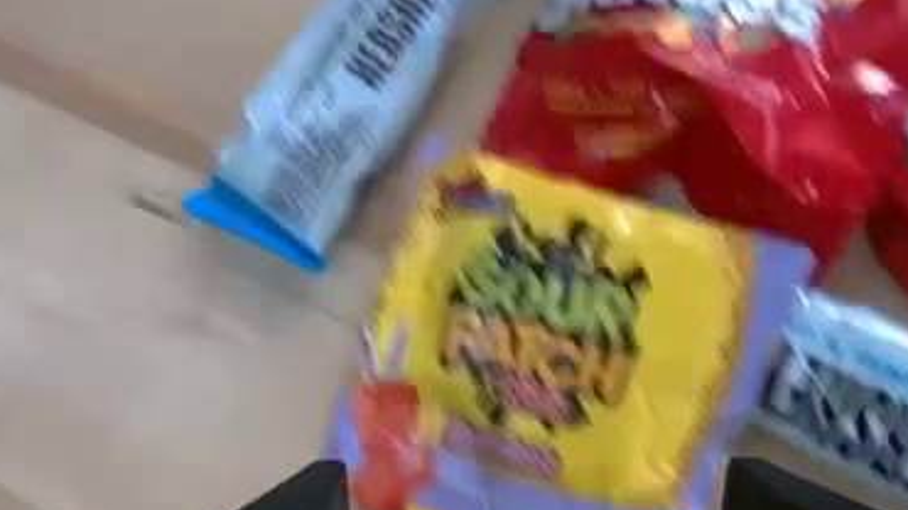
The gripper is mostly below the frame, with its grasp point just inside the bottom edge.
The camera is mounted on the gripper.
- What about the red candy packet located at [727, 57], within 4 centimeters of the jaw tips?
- No
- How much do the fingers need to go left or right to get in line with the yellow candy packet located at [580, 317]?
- Right by 10 millimeters
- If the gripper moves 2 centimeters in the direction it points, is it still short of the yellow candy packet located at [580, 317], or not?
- Yes
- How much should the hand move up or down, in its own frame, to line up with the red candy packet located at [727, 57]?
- Up by 56 millimeters
